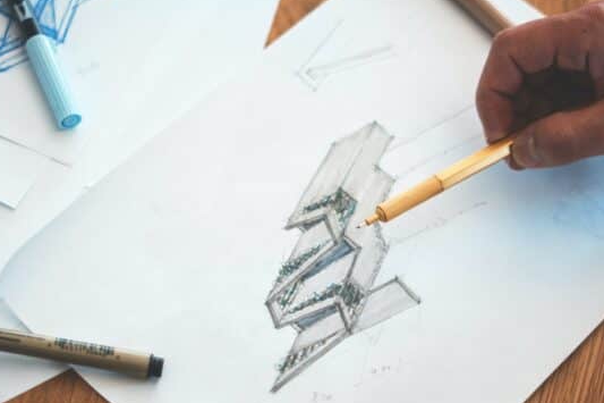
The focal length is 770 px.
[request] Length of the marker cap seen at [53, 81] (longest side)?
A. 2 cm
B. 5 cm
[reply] B. 5 cm
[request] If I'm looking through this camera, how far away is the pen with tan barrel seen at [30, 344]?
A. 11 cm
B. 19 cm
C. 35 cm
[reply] C. 35 cm
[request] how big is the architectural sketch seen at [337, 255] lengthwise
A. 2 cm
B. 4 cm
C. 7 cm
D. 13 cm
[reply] D. 13 cm
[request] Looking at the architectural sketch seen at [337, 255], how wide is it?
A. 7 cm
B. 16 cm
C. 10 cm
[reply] A. 7 cm
